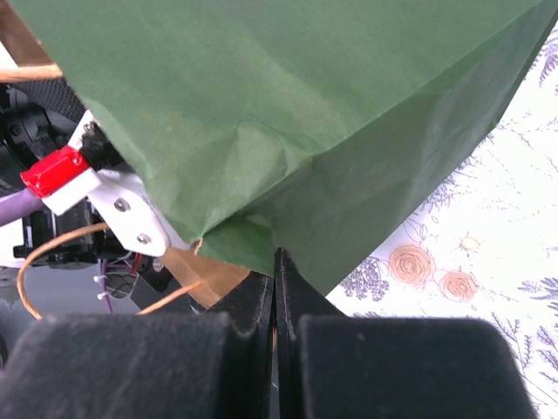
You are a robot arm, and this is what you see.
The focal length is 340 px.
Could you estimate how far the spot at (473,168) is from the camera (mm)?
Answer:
Around 289 mm
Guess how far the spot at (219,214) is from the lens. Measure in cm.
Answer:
Around 9.8 cm
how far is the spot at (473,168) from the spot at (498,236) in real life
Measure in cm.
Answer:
Around 6.0 cm
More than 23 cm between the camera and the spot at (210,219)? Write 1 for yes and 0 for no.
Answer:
0
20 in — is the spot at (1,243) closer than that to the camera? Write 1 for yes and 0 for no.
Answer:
1
